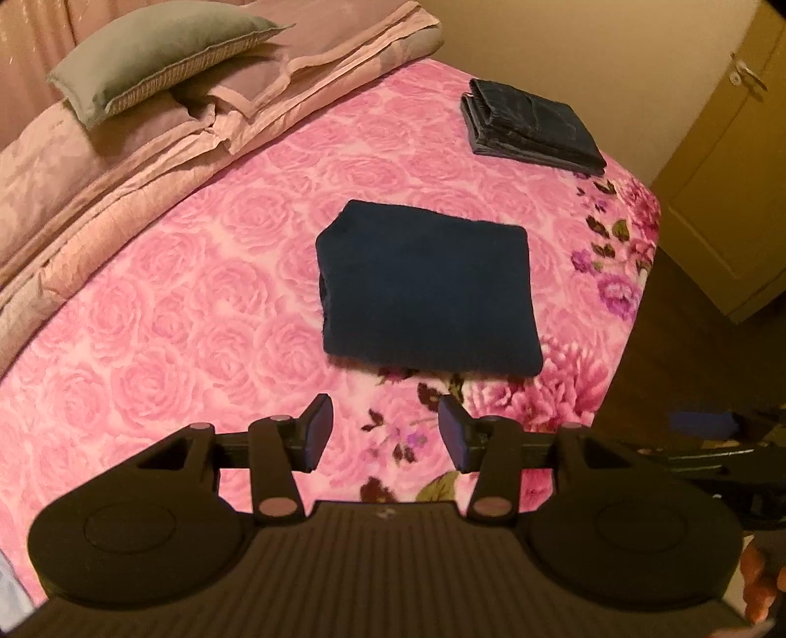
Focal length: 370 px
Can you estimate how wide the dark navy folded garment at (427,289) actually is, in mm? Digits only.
292
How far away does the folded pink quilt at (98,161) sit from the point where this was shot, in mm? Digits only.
407
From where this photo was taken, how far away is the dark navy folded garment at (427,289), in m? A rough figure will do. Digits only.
0.47
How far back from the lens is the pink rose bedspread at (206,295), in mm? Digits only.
480
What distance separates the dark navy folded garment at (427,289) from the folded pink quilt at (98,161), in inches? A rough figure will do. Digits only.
22
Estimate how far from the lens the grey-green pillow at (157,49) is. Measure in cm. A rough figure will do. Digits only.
38
